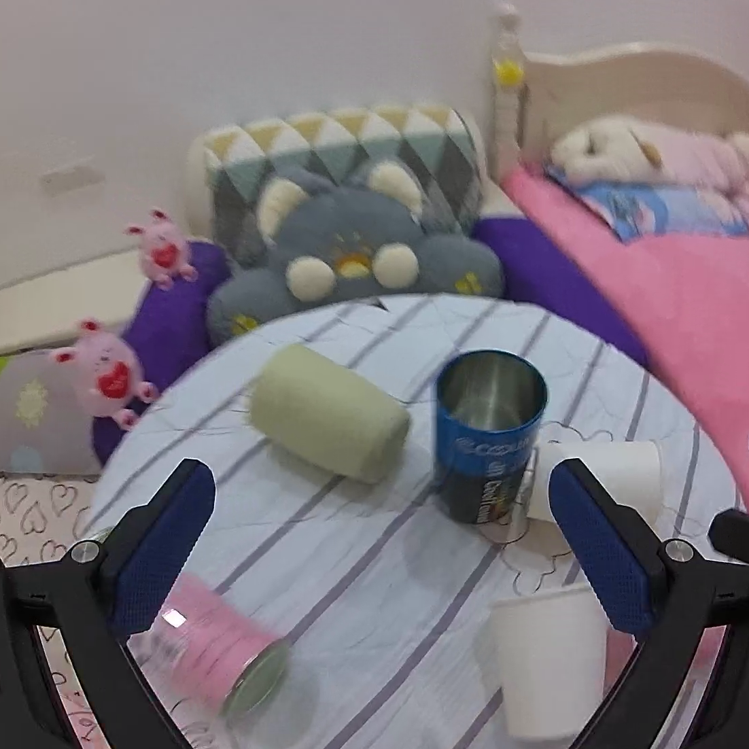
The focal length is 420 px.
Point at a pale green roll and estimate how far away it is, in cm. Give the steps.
Position in the image: (310, 404)
Opposite edges: (257, 378), (400, 453)
Size in pixels = sqrt((400 - 257)^2 + (453 - 378)^2) = 161 px
Physical size ≈ 11.5 cm
Depth = focal length * physical size / size in pixels = 420 * 11.5 / 161 = 30.0 cm
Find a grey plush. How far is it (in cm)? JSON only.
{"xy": [344, 220], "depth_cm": 84.7}
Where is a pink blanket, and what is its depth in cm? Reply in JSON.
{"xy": [722, 312], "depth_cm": 64.9}
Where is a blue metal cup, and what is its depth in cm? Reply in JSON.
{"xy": [491, 395], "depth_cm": 24.8}
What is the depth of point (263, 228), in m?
0.87
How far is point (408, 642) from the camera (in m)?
0.21
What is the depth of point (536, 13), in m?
0.83
